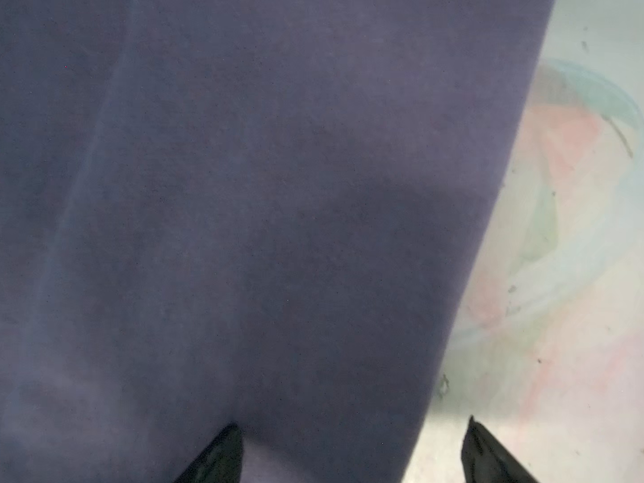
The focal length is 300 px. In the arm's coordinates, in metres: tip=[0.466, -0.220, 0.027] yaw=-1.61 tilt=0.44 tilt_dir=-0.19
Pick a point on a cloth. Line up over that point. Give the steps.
Cloth: at (220, 152)
Where the gripper would land: (354, 411)
Error right in the image ≈ -0.042 m
Error up in the image ≈ 0.079 m
Image right, in the arm's axes = (cos(yaw), sin(yaw)) = (cos(-1.61), sin(-1.61)) = (-0.039, -0.999)
Image up, in the arm's axes = (-sin(yaw), cos(yaw)) = (0.999, -0.039)
Move = error right × image right + error up × image up = -0.042 × (-0.039, -0.999) + 0.079 × (0.999, -0.039) = (0.081, 0.039) m
New position = tip + move = (0.466, -0.220) + (0.081, 0.039) = (0.547, -0.181) m
Length of the move = √(0.081² + 0.039²) = 0.090 m
Lined up to begin with (within 0.02 m)? 0.090 ≥ 0.02, so no
